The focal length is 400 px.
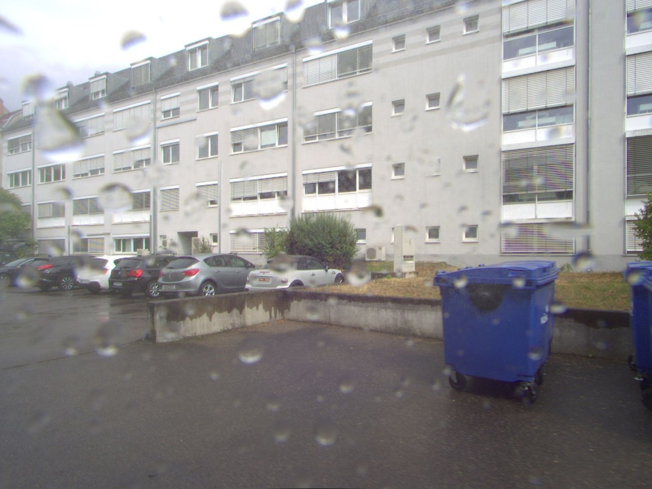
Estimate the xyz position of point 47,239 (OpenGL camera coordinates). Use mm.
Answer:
(-24454, 435, -34444)

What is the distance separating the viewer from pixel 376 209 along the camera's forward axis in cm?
2052

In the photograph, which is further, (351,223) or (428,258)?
(351,223)

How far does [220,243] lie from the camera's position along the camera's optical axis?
25.2 meters

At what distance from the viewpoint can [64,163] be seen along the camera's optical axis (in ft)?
110

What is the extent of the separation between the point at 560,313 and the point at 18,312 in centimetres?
1238

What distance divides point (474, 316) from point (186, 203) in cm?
2526

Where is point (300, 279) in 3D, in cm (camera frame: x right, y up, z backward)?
(-73, -95, -1118)

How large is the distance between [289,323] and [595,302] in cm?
553

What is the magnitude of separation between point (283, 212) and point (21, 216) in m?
24.8

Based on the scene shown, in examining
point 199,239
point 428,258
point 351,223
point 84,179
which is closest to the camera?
point 428,258

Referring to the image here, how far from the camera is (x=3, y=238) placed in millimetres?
34785

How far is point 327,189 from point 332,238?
9984 millimetres

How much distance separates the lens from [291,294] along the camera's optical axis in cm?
856

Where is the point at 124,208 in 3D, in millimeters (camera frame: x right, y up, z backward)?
(-15174, 2571, -29739)

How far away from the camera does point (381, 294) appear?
8.32m

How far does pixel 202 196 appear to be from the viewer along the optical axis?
26158 mm

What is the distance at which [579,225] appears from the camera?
16556mm

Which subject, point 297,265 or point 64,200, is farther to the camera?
point 64,200

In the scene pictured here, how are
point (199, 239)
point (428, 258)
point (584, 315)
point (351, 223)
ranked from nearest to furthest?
1. point (584, 315)
2. point (428, 258)
3. point (351, 223)
4. point (199, 239)

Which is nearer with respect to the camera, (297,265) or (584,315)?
(584,315)

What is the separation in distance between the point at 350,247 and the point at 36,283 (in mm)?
12907

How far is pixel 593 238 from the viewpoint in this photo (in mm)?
16311
